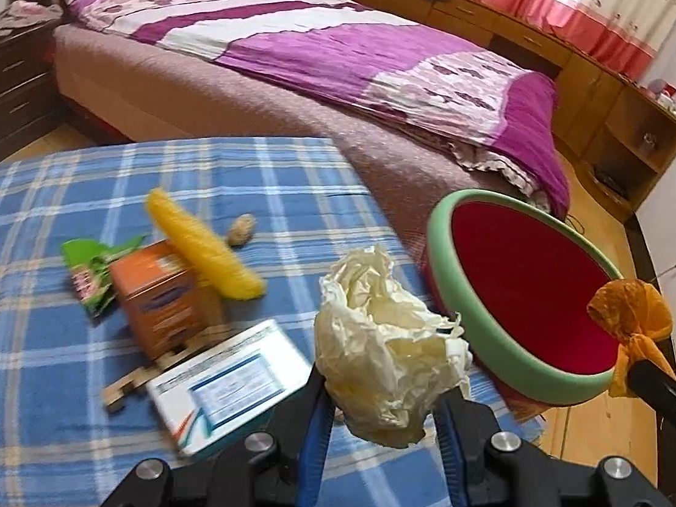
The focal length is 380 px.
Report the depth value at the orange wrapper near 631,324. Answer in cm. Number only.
17.3
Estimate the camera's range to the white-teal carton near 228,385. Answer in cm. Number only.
18.6
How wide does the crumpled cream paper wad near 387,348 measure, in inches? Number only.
1.7
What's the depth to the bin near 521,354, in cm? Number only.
25.7
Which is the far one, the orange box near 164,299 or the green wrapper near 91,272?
green wrapper
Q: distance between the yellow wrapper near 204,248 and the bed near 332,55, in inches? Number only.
31.3
